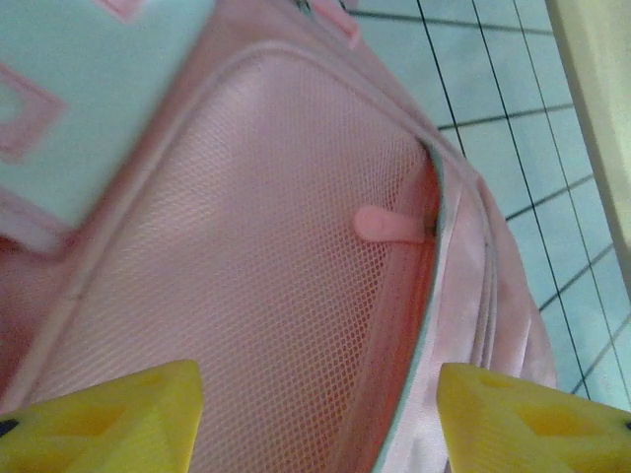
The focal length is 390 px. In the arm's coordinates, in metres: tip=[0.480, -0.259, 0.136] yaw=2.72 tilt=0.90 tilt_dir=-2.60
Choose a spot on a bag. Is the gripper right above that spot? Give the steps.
Bag: at (292, 236)
Going straight down, the gripper lands at: (253, 369)
Error right in the image: about 0.013 m
Error up in the image: about 0.044 m
Image right, in the arm's axes = (cos(yaw), sin(yaw)) = (cos(2.72), sin(2.72)) = (-0.912, 0.409)
Image up, in the arm's axes = (-sin(yaw), cos(yaw)) = (-0.409, -0.912)
Move = error right * image right + error up * image up = 0.013 * (-0.912, 0.409) + 0.044 * (-0.409, -0.912) = (-0.030, -0.035) m
New position = tip + move = (0.480, -0.259) + (-0.030, -0.035) = (0.450, -0.294) m
Length of the move = sqrt((-0.030)^2 + (-0.035)^2) = 0.046 m
Lined up (within 0.02 m)? 0.046 >= 0.02, so no
